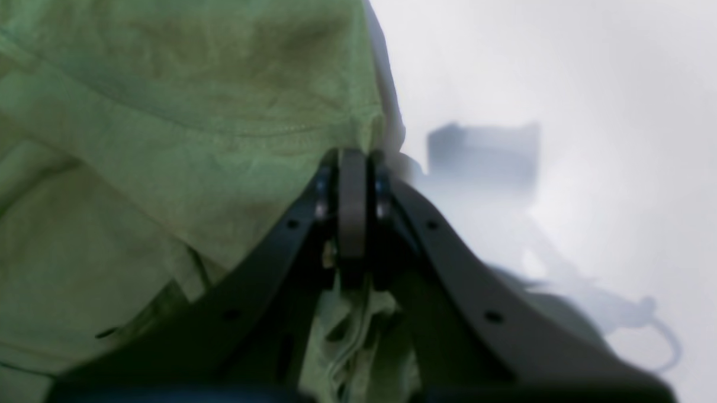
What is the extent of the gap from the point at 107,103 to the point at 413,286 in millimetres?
163

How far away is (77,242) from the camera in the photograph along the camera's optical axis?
0.165 meters

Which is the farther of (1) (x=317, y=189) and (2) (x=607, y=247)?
(2) (x=607, y=247)

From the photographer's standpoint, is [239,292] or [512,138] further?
[512,138]

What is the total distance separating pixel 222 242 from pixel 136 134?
6.5 cm

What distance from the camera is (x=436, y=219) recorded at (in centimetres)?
8.6

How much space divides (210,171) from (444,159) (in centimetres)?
10.6

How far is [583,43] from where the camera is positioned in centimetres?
12.2

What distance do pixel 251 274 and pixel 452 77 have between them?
11.4cm

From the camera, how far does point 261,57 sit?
0.138 meters

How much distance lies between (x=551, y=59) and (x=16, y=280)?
277mm

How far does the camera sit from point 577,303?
151 millimetres

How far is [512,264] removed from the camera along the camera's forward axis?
153 millimetres

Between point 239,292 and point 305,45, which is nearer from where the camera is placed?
point 239,292

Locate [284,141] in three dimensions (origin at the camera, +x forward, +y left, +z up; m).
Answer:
(0.144, 0.033, 0.027)

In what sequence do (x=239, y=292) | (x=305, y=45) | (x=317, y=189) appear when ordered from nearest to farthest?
(x=239, y=292) < (x=317, y=189) < (x=305, y=45)

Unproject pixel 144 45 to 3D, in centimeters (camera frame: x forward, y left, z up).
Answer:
(14.5, 9.6, 7.0)

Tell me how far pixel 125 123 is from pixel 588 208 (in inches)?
8.34

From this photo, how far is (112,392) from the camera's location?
0.039 meters

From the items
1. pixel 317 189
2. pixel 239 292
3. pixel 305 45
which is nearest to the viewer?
pixel 239 292

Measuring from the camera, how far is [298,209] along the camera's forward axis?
0.091 m

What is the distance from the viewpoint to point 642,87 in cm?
12.1

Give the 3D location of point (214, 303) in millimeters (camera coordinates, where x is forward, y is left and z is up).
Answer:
(61, 27, -19)
